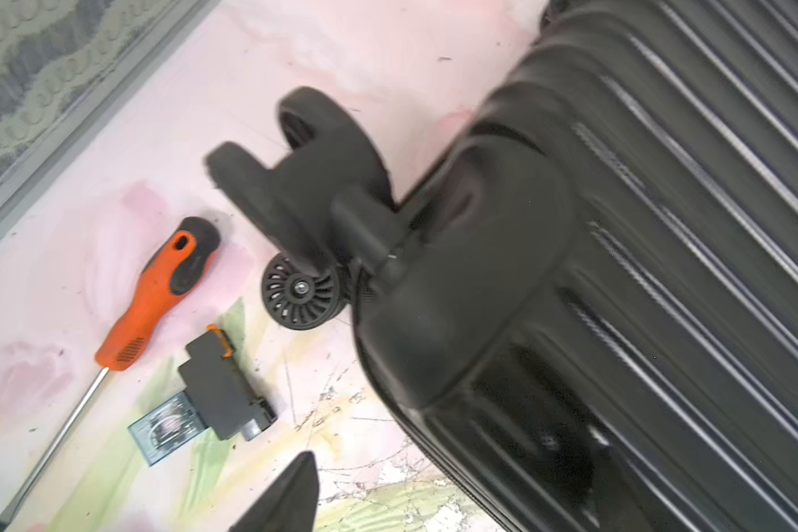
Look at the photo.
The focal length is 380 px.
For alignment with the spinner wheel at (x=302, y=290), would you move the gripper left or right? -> left
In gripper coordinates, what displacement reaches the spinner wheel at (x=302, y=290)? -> 10.8 cm left / 5.4 cm down / 16.7 cm forward
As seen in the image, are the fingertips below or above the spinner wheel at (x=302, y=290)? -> below
